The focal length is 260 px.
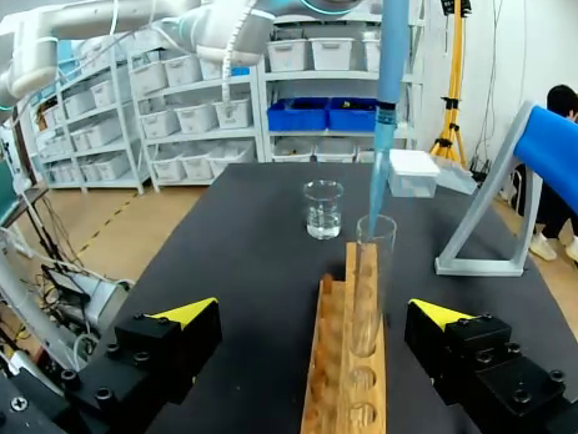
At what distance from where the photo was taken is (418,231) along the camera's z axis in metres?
0.43

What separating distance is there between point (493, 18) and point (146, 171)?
3.77 metres

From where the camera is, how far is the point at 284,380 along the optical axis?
0.25 metres

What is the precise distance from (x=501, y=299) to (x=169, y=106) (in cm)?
272.8

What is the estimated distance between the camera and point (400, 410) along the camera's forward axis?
0.20 meters

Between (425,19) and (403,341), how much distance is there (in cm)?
193.3

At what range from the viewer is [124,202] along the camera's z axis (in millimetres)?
2303

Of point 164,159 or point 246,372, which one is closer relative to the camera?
point 246,372

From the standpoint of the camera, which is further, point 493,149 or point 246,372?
point 493,149

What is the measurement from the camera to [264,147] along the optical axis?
196.8cm

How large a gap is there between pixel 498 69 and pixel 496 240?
2.39m

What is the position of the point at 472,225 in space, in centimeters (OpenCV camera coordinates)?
(24.6, 1.3, 29.4)

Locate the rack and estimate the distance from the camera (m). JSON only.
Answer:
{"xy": [346, 407], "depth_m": 0.149}

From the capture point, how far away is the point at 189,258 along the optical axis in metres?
0.43

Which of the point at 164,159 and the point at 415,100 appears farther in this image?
the point at 164,159

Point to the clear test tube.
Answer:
(367,281)

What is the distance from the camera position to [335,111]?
1.64 meters

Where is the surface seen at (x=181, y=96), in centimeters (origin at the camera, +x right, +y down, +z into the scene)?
(-109.8, -118.1, 228.5)

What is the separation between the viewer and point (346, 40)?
4.617 ft
